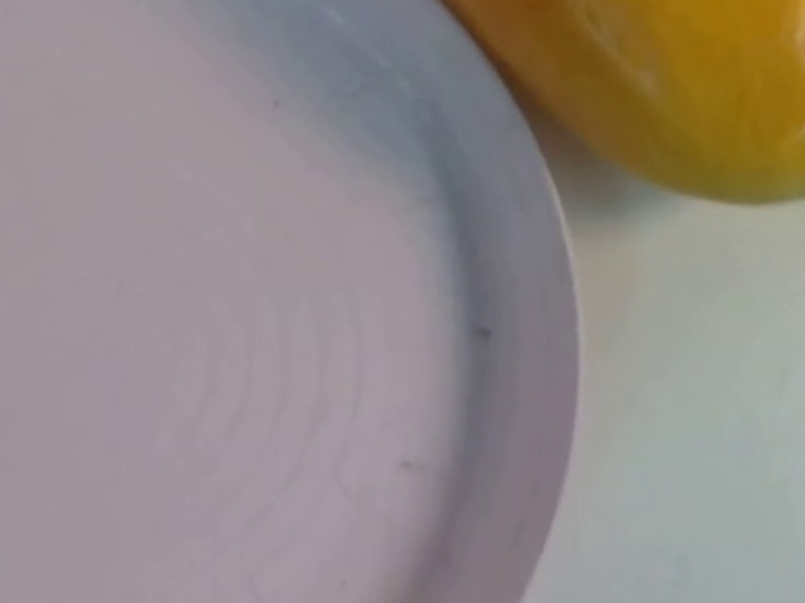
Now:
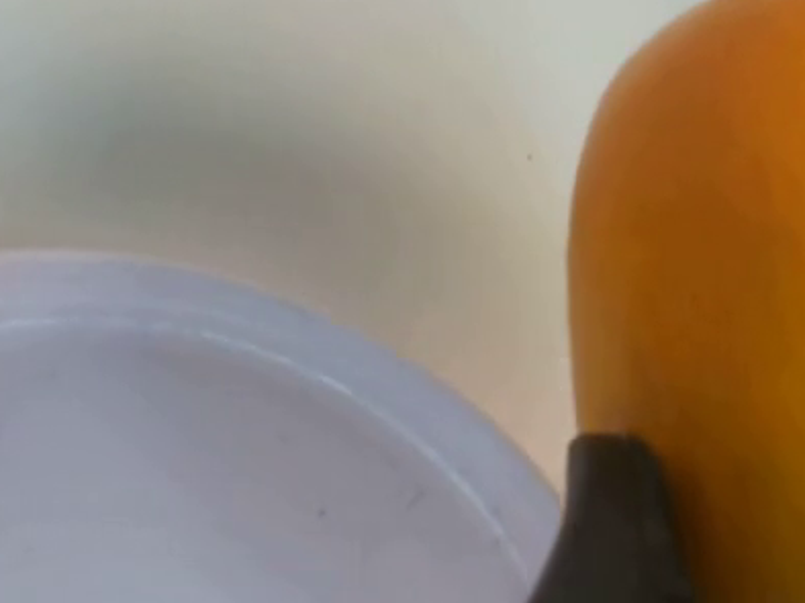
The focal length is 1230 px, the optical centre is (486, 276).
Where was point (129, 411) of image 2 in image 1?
[100, 20]
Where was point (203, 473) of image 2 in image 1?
[165, 72]
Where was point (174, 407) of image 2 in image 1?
[140, 17]
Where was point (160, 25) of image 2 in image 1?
out of view
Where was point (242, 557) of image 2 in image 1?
[201, 143]
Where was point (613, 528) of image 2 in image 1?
on the gripper
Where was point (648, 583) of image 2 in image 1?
on the gripper
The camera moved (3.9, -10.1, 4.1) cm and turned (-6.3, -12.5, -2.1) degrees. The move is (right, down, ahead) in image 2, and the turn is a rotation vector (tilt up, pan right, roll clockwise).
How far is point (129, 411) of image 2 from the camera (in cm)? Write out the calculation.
Same point in image 1: (100, 20)
Lens distortion: small
Without the rotation = (100, 20) rotated by (6.3, 12.5, 2.1) degrees = (385, -120)
Disparity in y = -120 - 411 = -531 px
Pixels from centre = -120 - 276 = -396 px
Depth = (focal length × move down - pixels from centre × move ahead) / disparity = (1230 × (-10.1) - (-396) × 4.1) / (-531) = (-12423 - (-1623.6)) / (-531) = -10799.4 / (-531) = 20.3 cm
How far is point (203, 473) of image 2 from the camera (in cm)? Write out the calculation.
Same point in image 1: (165, 72)
Lens distortion: small
Without the rotation = (165, 72) rotated by (6.3, 12.5, 2.1) degrees = (446, -69)
Disparity in y = -69 - 473 = -542 px
Pixels from centre = -69 - 276 = -345 px
Depth = (focal length × move down - pixels from centre × move ahead) / disparity = (1230 × (-10.1) - (-345) × 4.1) / (-542) = (-12423 - (-1414.5)) / (-542) = -11008.5 / (-542) = 20.3 cm
